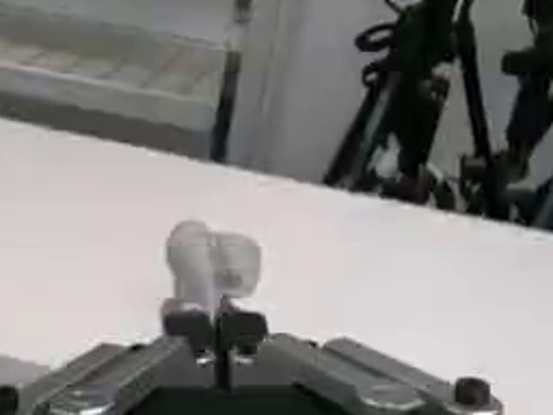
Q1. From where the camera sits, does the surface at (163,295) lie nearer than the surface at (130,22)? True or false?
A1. True.

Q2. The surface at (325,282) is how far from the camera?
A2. 41.0 cm.

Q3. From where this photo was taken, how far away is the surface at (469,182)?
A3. 106.6 cm.

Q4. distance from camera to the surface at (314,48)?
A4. 138.9 cm.

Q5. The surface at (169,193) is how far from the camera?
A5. 48.5 cm.

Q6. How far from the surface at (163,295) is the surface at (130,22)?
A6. 101.0 cm.

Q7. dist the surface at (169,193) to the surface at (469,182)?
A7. 67.8 cm.

